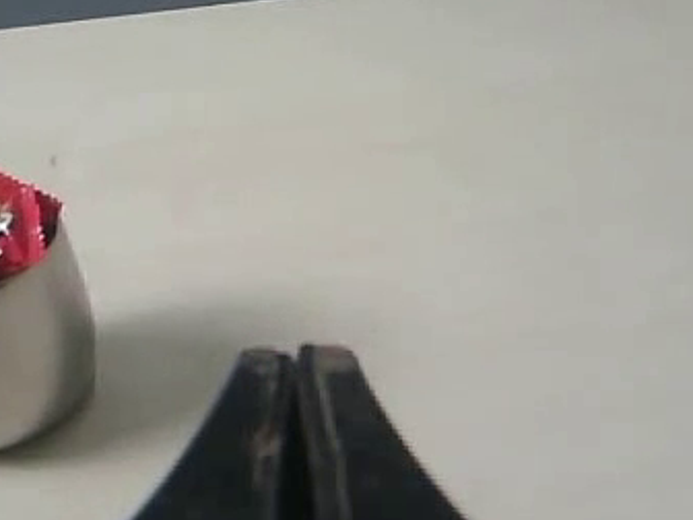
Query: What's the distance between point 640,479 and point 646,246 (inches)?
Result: Approx. 4.9 inches.
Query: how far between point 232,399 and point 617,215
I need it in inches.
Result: Approx. 14.9 inches.
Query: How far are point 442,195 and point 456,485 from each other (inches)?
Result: Approx. 6.5 inches.
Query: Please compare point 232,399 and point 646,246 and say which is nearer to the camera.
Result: Point 232,399.
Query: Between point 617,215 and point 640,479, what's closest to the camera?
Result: Point 640,479.
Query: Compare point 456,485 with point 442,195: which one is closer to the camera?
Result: Point 456,485.
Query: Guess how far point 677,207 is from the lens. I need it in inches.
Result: Approx. 18.1 inches.
